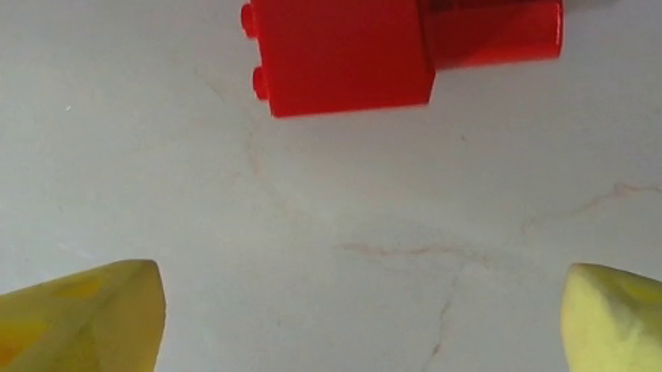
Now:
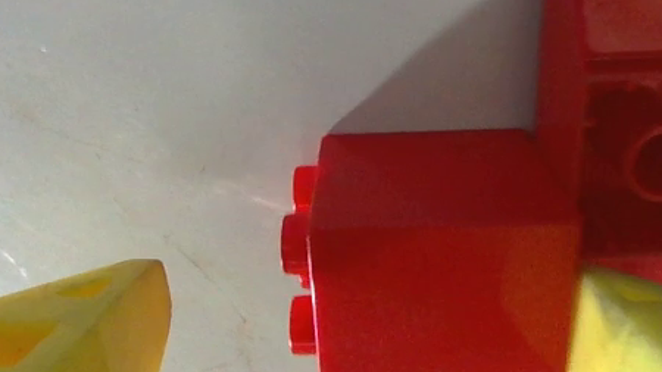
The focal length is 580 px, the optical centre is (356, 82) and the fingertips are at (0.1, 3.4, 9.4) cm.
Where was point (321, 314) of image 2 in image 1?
[264, 57]
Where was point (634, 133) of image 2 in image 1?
out of view
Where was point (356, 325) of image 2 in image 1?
[285, 61]
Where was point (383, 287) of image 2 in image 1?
[297, 32]
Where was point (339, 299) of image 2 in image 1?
[272, 43]
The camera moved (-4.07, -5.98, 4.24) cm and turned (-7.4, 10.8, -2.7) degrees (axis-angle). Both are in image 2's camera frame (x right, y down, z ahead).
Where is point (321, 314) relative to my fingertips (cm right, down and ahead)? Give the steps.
Same point in image 1: (264, 57)
Lens distortion: small
Without the rotation = (264, 57) rotated by (7.4, -10.8, 2.7) degrees = (148, -30)
Shift in y = -30 - 314 = -344 px
Pixels from centre = -30 - 82 = -112 px
Depth = (focal length * move down - pixels from centre * move ahead) / shift = (580 * (-5.98) - (-112) * 4.24) / (-344) = (-3468.4 - (-474.88)) / (-344) = -2993.52 / (-344) = 8.7 cm
Right of the camera = (x - centre x) * depth / focal length = (321 - 356) * 8.7 / 580 = -0.5 cm
Down from the camera = (y - centre y) * depth / focal length = (314 - 82) * 8.7 / 580 = 3.5 cm
Offset = (right, down, depth) - fingertips = (-0.5, 3.5, 8.7) - (0.1, 3.4, 9.4) = (-0.6, 0.1, -0.7) cm
If I closed now, would that point be between the fingertips? yes
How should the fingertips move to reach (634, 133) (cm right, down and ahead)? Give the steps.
Same point in image 1: out of view, so can't triangulate
Depth ~ 8.6 cm
Right of the camera = (x - centre x) * depth / focal length = (634 - 356) * 8.6 / 580 = 4.1 cm
Down from the camera = (y - centre y) * depth / focal length = (133 - 82) * 8.6 / 580 = 0.8 cm
Offset = (right, down, depth) - fingertips = (4.1, 0.8, 8.6) - (0.1, 3.4, 9.4) = (4.0, -2.6, -0.8) cm
If I closed now, would that point be between the fingertips? no
